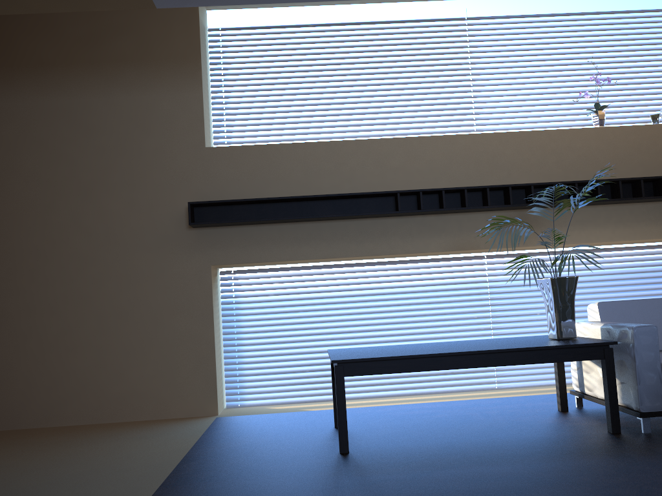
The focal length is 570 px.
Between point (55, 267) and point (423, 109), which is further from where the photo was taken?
point (423, 109)

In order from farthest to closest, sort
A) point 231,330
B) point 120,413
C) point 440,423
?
1. point 231,330
2. point 120,413
3. point 440,423

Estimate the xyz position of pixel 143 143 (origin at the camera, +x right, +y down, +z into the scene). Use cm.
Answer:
(-179, -114, 547)

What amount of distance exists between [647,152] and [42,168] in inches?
230

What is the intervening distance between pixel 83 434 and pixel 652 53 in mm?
6745

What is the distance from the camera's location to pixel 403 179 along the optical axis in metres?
5.54

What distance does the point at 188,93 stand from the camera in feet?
18.1

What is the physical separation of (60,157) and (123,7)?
2119 mm

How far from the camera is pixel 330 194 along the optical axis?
5.50 m

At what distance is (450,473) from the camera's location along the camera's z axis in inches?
124

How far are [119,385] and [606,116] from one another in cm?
560

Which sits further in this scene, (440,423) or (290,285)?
(290,285)

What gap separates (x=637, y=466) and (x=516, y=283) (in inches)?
116

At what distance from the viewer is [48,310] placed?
5327 millimetres

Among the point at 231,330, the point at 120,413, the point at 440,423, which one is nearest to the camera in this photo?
the point at 440,423

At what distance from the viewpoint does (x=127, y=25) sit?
18.2 feet

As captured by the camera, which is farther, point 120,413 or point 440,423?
point 120,413

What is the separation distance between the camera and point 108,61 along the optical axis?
552 centimetres

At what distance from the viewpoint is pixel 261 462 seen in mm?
3618

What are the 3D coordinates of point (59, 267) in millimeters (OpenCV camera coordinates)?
(-2543, 37, 5361)

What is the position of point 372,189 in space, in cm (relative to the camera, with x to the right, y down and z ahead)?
(40, -71, 552)

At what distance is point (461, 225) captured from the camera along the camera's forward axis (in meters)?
5.53

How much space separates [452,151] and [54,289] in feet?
13.1
